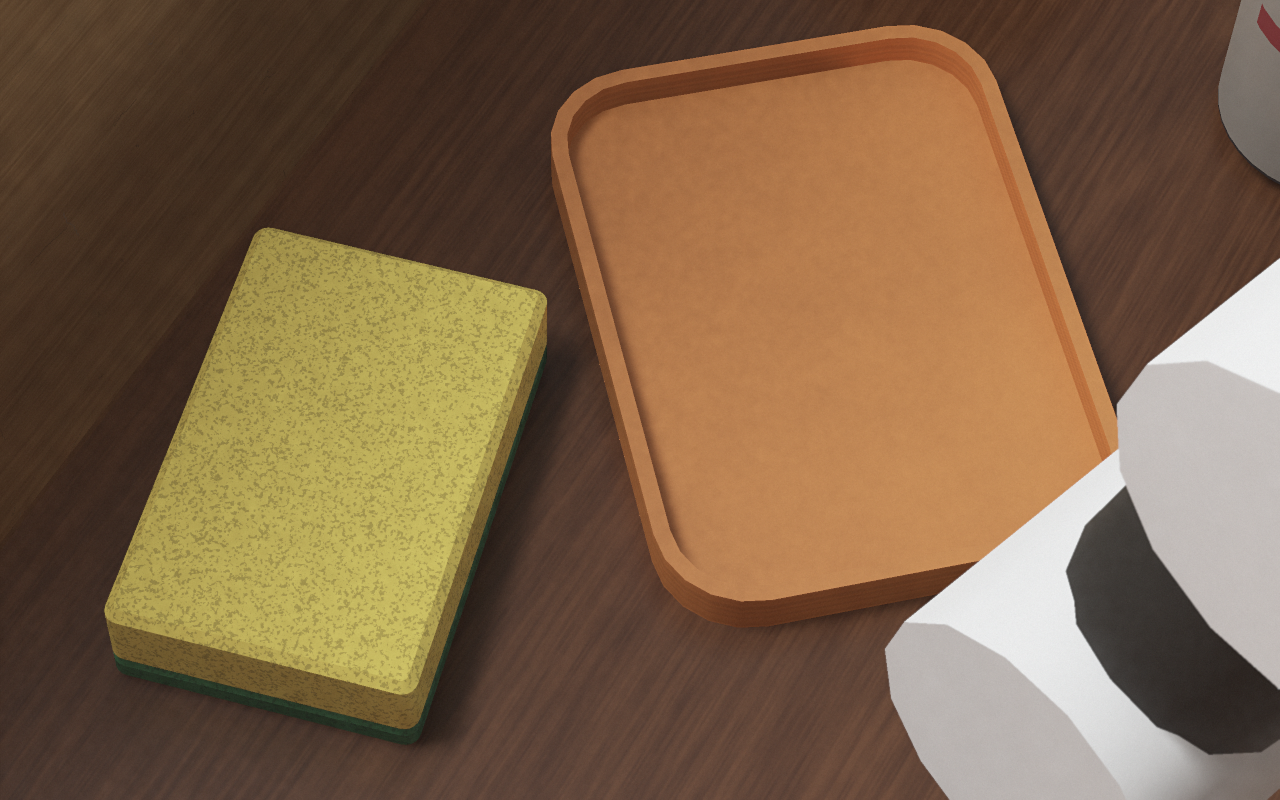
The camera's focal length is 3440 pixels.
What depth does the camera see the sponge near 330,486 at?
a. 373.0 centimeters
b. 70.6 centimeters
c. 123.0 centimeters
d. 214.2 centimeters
b. 70.6 centimeters
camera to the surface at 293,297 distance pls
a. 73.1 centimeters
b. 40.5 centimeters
a. 73.1 centimeters
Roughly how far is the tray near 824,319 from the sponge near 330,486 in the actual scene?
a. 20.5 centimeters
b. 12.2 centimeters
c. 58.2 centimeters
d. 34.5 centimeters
b. 12.2 centimeters
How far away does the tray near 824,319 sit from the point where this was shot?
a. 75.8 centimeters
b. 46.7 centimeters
a. 75.8 centimeters
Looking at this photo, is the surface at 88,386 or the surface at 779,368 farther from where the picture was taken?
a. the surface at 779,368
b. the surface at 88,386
b. the surface at 88,386
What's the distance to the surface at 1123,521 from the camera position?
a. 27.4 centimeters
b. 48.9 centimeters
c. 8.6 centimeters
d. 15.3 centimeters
b. 48.9 centimeters
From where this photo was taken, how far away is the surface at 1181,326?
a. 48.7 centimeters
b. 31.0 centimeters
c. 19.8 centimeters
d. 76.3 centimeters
d. 76.3 centimeters
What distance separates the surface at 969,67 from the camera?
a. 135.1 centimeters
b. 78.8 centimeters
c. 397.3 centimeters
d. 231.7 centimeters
b. 78.8 centimeters
